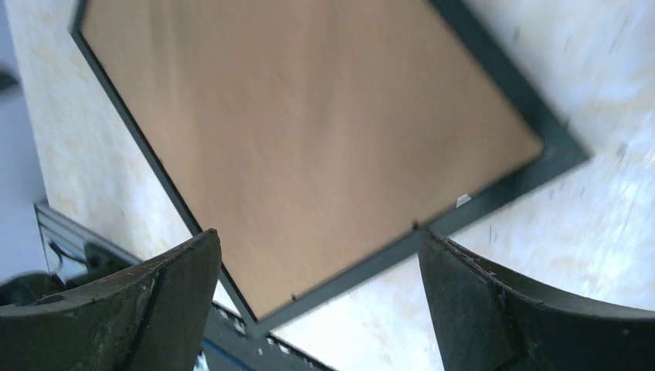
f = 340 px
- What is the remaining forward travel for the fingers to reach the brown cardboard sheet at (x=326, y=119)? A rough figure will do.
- Roughly 13cm.
